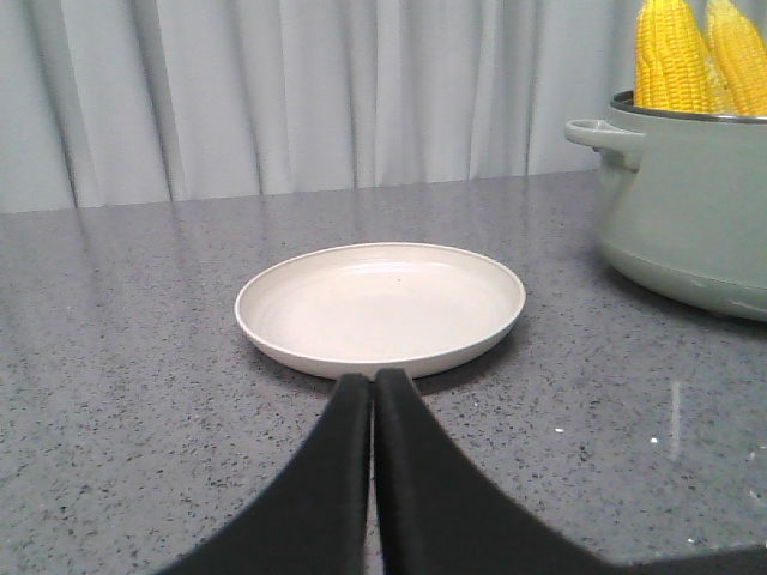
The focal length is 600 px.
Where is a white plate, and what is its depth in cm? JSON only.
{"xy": [381, 303], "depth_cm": 44.3}
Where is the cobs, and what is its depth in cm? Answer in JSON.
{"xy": [696, 55], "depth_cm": 42.6}
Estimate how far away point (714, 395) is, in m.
0.32
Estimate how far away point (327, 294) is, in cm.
45.6
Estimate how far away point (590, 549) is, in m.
0.23
